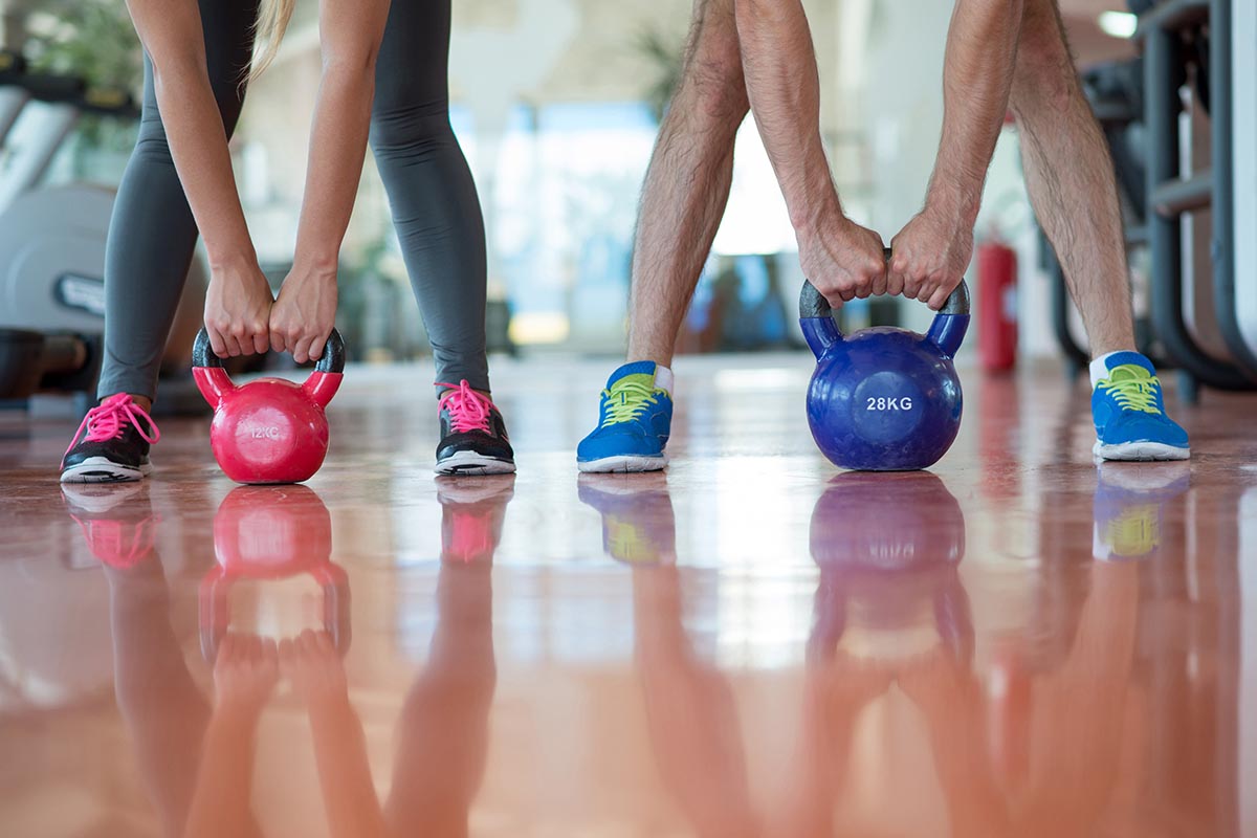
A straight line from the blue kettlebell at pixel 884,388 to the black and pink running shoe at pixel 111,443 would be 1.03 m long.
The black and pink running shoe at pixel 111,443 appears at a camera distance of 2.52 m.
From where the picture was taken, the blue sneaker at pixel 1133,414 is about 2.44 m away.
The direct distance between the blue sneaker at pixel 1133,414 and pixel 666,314 works out to 0.63 m.
The range from the camera to the blue kettlebell at pixel 884,388 is 2.30 m.
Looking through the camera, pixel 674,192 is about 2.57 m away.
